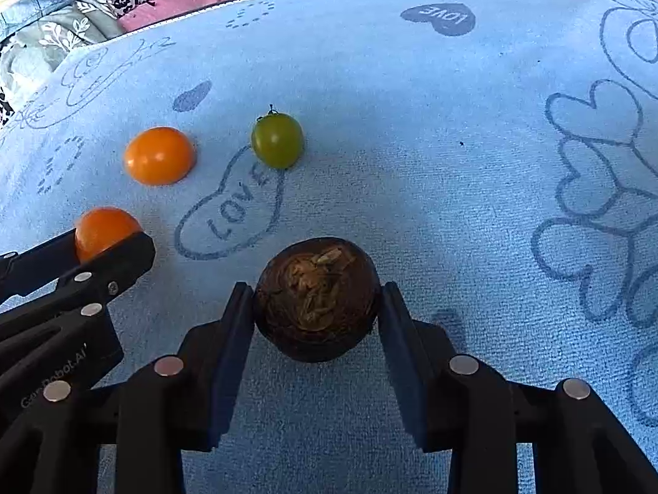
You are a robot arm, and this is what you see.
1. what is distance of the blue towel to the camera
Measure in cm.
approx. 21.2 cm
2. How wide is the dark brown round fruit where the fingers would close on it? Measure in cm.
approx. 3.8 cm
3. what depth is the dark brown round fruit at
Measure in cm.
approx. 10.9 cm
4. what is distance between the dark brown round fruit at [315, 300] and the blue towel at [442, 113]
Measure in cm.
approx. 15.0 cm
